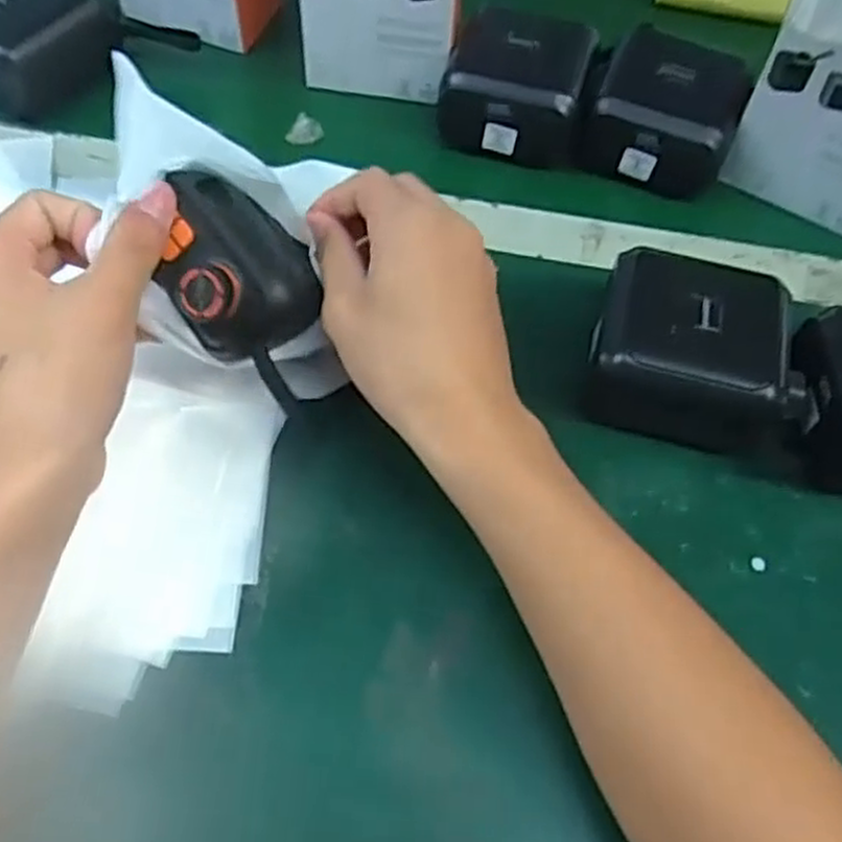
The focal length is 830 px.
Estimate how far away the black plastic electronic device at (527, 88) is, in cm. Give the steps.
Edge pixels: (531, 12), (495, 156)
Actual size ≈ 9.4 cm
Apparent size = sqrt((531 - 495)^2 + (156 - 12)^2) = 148 px
Distance from the camera = focal length * actual size / apparent size = 830 * 9.4 / 148 = 52.7 cm
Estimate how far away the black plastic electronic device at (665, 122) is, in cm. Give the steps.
Edge pixels: (689, 41), (636, 185)
Actual size ≈ 9.7 cm
Apparent size = sqrt((689 - 636)^2 + (185 - 41)^2) = 153 px
Distance from the camera = focal length * actual size / apparent size = 830 * 9.7 / 153 = 52.6 cm
